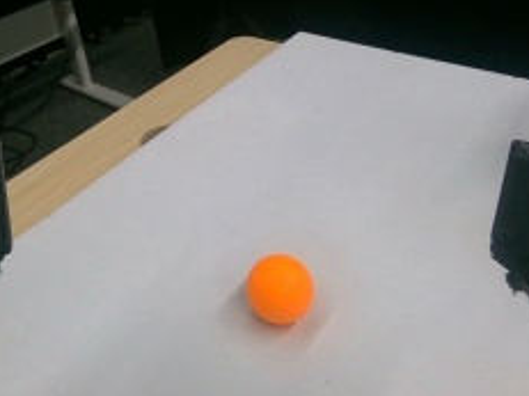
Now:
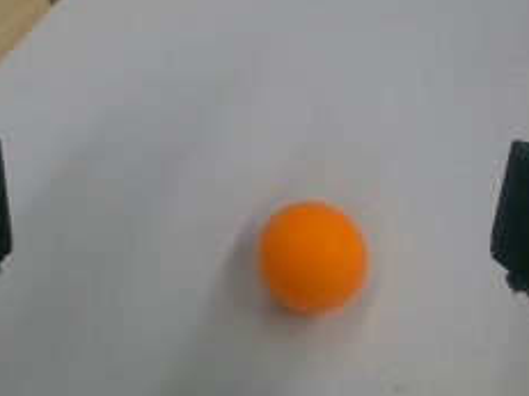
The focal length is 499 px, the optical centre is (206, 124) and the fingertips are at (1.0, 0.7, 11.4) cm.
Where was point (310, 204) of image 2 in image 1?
[280, 256]
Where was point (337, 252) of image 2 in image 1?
[292, 282]
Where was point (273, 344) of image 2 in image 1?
[246, 348]
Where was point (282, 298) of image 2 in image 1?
[255, 308]
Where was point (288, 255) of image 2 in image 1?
[261, 280]
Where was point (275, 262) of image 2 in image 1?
[253, 284]
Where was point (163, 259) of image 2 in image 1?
[184, 295]
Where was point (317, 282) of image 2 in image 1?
[277, 297]
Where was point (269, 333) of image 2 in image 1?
[245, 340]
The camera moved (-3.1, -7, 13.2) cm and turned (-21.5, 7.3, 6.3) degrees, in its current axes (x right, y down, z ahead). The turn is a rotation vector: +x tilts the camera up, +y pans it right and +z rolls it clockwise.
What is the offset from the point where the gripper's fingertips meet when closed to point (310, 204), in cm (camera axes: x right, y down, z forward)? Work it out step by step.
Match in image 1: (280, 256)
Lens distortion: small
With the camera's turn undone = (280, 256) rotated by (21.5, -7.3, -6.3) degrees = (218, 60)
Disparity in y = 60 − 204 = -144 px
Pixels from centre = 60 − 124 = -64 px
Depth = (focal length × move down − pixels from centre × move ahead) / disparity = (499 × (-7) − (-64) × 13.2) / (-144) = (-3493 − (-844.8)) / (-144) = -2648.2 / (-144) = 18.4 cm
Right of the camera = (x − centre x) × depth / focal length = (310 − 206) × 18.4 / 499 = 3.8 cm
Down from the camera = (y − centre y) × depth / focal length = (204 − 124) × 18.4 / 499 = 2.9 cm
Offset = (right, down, depth) − fingertips = (3.8, 2.9, 18.4) − (1.0, 0.7, 11.4) = (2.8, 2.2, 7.0) cm
Between the fingers? no
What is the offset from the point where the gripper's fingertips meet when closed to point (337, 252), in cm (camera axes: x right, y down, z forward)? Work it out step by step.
Match in image 1: (292, 282)
Lens distortion: small
With the camera's turn undone = (292, 282) rotated by (21.5, -7.3, -6.3) degrees = (231, 83)
Disparity in y = 83 − 252 = -169 px
Pixels from centre = 83 − 124 = -41 px
Depth = (focal length × move down − pixels from centre × move ahead) / disparity = (499 × (-7) − (-41) × 13.2) / (-169) = (-3493 − (-541.2)) / (-169) = -2951.8 / (-169) = 17.5 cm
Right of the camera = (x − centre x) × depth / focal length = (337 − 206) × 17.5 / 499 = 4.6 cm
Down from the camera = (y − centre y) × depth / focal length = (252 − 124) × 17.5 / 499 = 4.5 cm
Offset = (right, down, depth) − fingertips = (4.6, 4.5, 17.5) − (1.0, 0.7, 11.4) = (3.6, 3.8, 6.1) cm
Between the fingers? no
